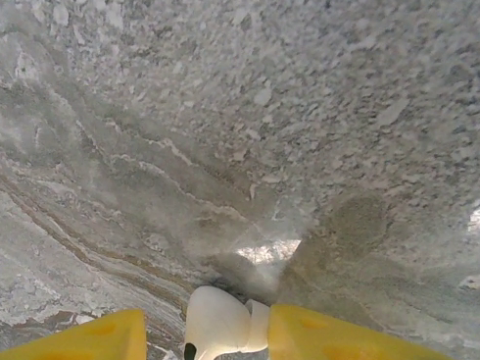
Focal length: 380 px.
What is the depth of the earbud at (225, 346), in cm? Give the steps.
Actual span ≈ 2.0 cm
Edge pixels: (184, 343), (263, 350)
Span in the image = √((263 − 184)² + (350 − 343)²) = 79 px
Depth = focal length × actual span ÷ span in the image = 380 × 2.0 ÷ 79 = 9.6 cm
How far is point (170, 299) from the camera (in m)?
0.109
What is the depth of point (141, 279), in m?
0.109
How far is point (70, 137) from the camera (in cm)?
9.4
